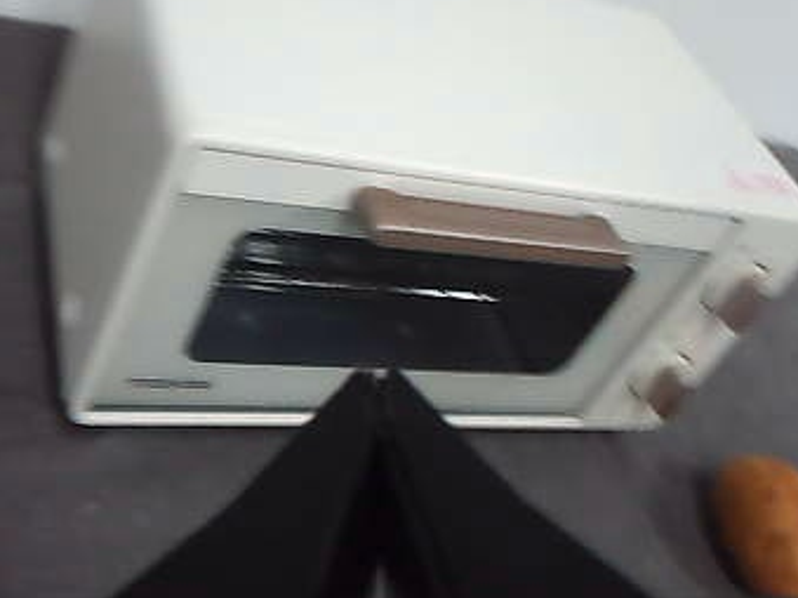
end effector approach offset of the oven @ [408, 224] (cm):
29.3
fingertip-to-oven @ [408, 224] lateral offset (cm):
1.2 to the right
